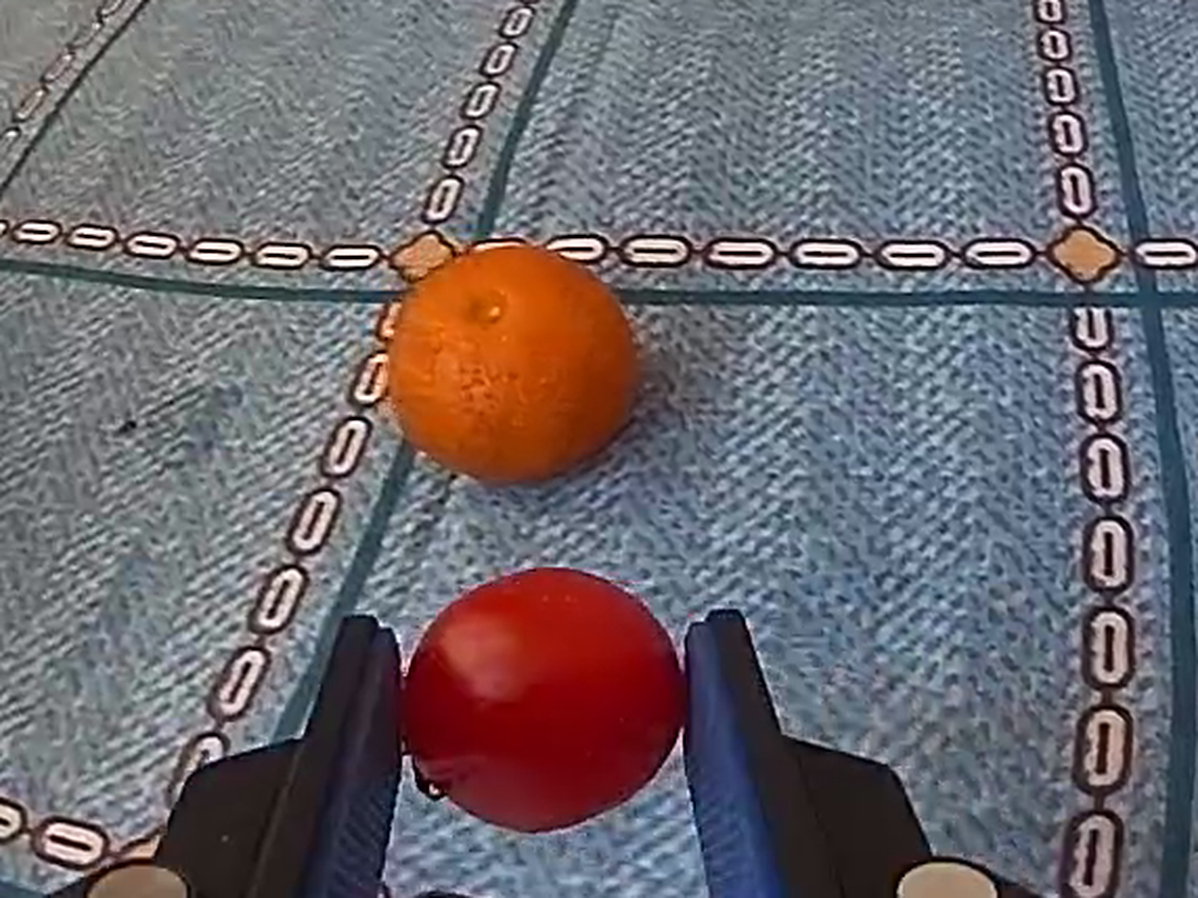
**To pick up the orange at x=512, y=346, how wide is it across?**
Best guess: 39mm.

**40mm wide hole, the red tomato at x=547, y=677 pass or not
(Y/N)**
Y

